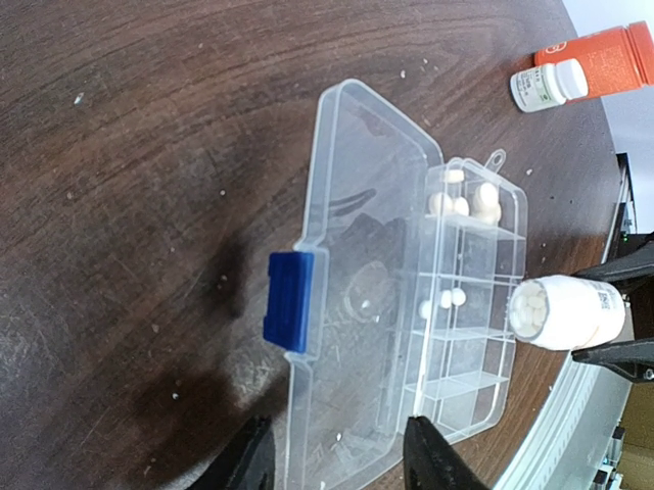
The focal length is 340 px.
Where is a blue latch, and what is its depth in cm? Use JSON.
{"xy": [289, 267], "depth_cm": 8.6}
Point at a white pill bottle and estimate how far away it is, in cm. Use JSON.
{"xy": [557, 311], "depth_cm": 11.2}
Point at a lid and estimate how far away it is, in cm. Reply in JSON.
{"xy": [570, 79], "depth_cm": 16.3}
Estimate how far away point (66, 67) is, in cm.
7.0
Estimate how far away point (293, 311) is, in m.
0.083
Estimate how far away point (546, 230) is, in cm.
22.3
